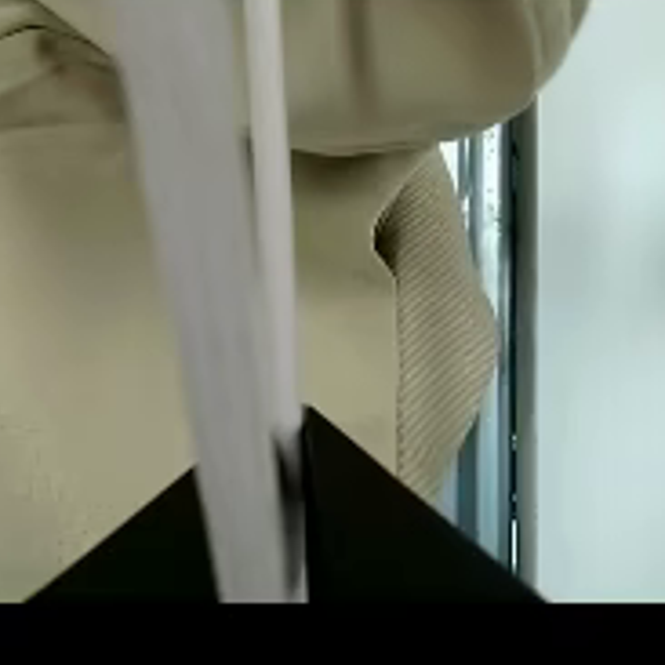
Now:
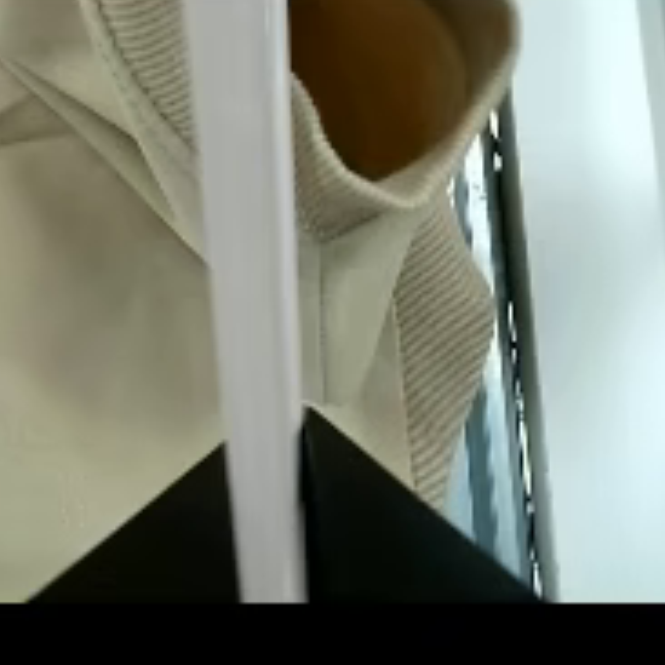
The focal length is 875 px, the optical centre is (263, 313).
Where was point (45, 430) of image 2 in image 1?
[34, 429]
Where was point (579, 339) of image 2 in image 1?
[579, 371]
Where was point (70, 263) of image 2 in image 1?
[72, 259]
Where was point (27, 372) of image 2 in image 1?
[19, 368]
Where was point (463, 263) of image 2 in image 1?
[472, 288]
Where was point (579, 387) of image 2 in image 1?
[574, 419]
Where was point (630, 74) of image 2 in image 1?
[658, 103]
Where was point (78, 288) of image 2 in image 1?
[77, 286]
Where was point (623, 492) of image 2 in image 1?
[607, 527]
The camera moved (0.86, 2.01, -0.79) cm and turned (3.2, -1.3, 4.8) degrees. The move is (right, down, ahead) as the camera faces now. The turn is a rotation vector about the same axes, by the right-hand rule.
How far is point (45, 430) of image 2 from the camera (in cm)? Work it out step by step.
In image 1: (34, 429)
Lens distortion: small
With the camera's turn undone = (34, 429) rotated by (-3.2, 1.3, -4.8) degrees = (66, 496)
Shift in y = 496 - 430 = 66 px
Pixels from centre = 496 - 313 = 183 px
Depth = (focal length × move down - pixels from centre × move ahead) / shift = (875 × 2.01 - 183 × (-0.79)) / 66 = (1758.75 - (-144.57)) / 66 = 1903.32 / 66 = 28.8 cm
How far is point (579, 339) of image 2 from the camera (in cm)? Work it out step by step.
In image 1: (579, 371)
Lens distortion: small
With the camera's turn undone = (579, 371) rotated by (-3.2, 1.3, -4.8) degrees = (609, 393)
Shift in y = 393 - 339 = 54 px
Pixels from centre = 393 - 313 = 80 px
Depth = (focal length × move down - pixels from centre × move ahead) / shift = (875 × 2.01 - 80 × (-0.79)) / 54 = (1758.75 - (-63.2)) / 54 = 1821.95 / 54 = 33.7 cm
